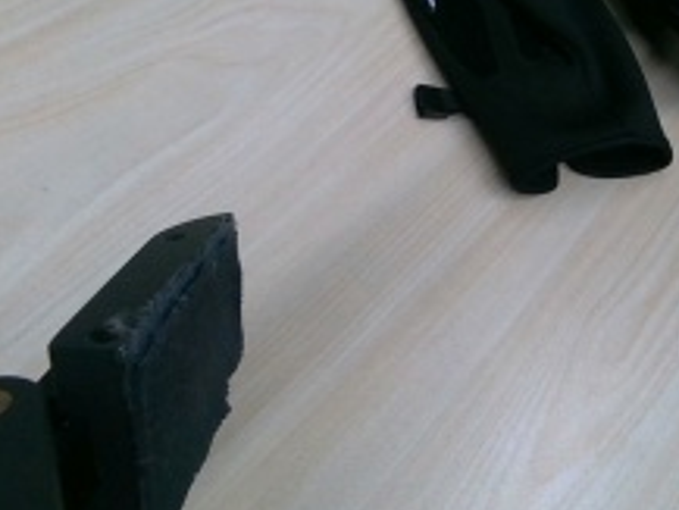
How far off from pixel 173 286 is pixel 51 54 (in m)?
0.18

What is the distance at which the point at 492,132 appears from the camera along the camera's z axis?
25.2cm

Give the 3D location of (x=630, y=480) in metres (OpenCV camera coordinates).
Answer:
(0.097, 0.075, 0.221)

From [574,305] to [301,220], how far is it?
102 mm

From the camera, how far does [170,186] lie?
223mm

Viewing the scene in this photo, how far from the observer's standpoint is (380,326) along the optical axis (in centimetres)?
22.1

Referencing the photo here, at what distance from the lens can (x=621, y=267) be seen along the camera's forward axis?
0.827 ft

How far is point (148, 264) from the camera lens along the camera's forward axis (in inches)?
3.37

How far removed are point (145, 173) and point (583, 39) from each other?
0.18 metres

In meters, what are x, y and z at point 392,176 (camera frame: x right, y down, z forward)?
(0.020, -0.028, 0.244)

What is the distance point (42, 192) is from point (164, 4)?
8.4cm

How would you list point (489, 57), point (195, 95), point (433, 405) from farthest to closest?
point (489, 57)
point (195, 95)
point (433, 405)

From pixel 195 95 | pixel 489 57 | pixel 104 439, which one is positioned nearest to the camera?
pixel 104 439

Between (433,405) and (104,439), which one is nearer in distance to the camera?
(104,439)

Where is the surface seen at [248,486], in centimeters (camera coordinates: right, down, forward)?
(-2.4, 6.4, 19.5)

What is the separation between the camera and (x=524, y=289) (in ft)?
0.78

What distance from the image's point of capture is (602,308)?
24.3 cm

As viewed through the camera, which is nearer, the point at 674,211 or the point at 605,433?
the point at 605,433

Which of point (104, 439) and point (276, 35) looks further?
point (276, 35)

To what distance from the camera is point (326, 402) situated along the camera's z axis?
0.21 meters

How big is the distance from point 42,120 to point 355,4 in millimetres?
125

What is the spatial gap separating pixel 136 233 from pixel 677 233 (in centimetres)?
20.6

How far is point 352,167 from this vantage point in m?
0.24
